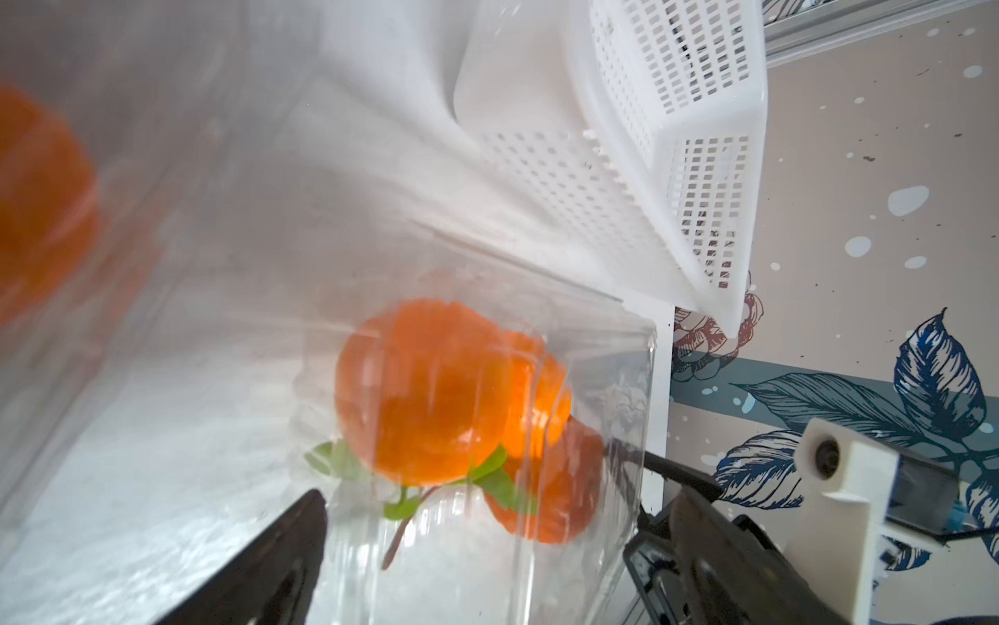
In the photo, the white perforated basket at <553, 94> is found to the right of the gripper.
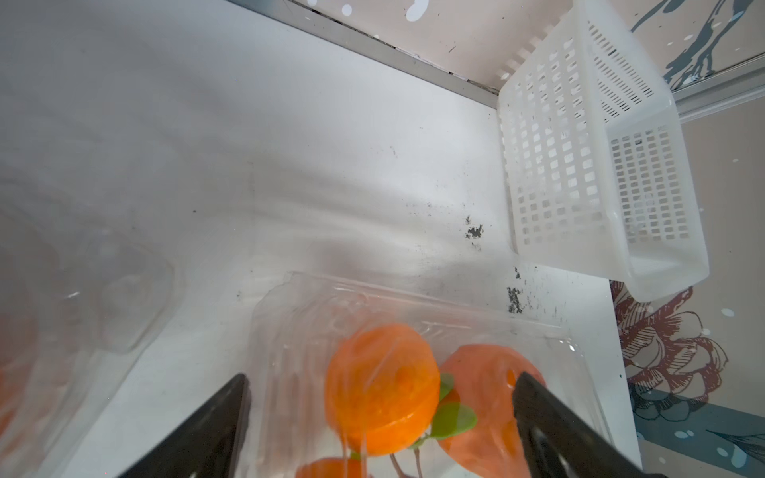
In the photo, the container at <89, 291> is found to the left of the gripper.
